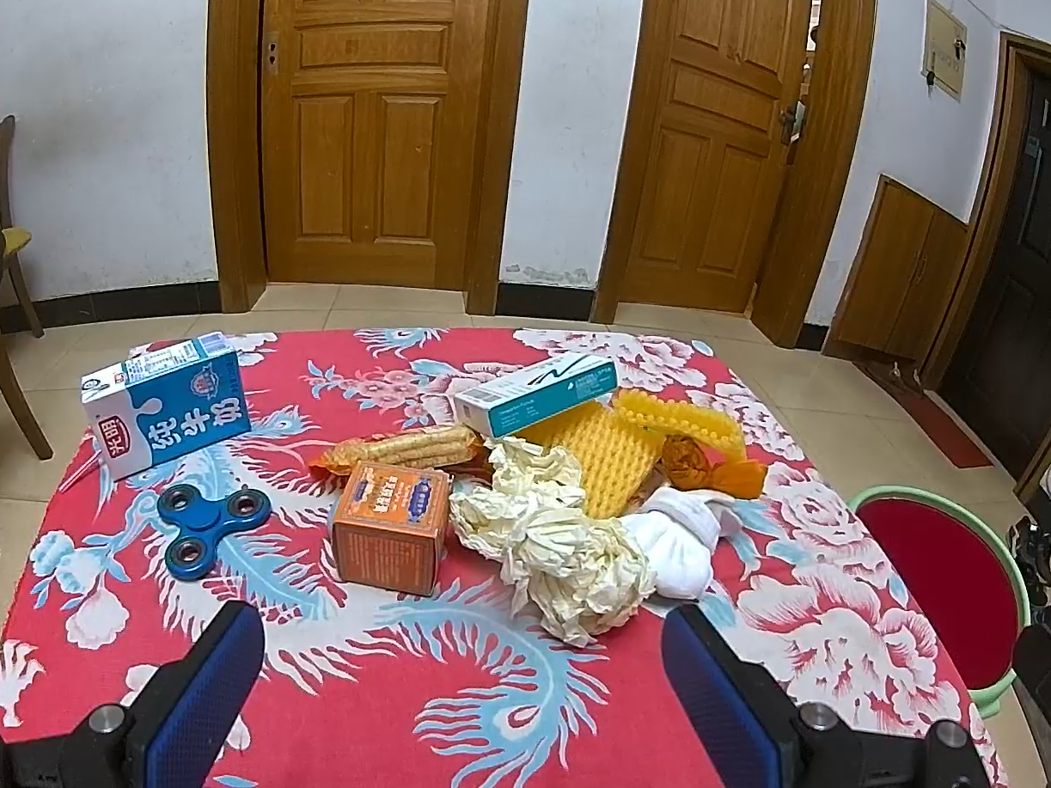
object width the orange box: 51 millimetres
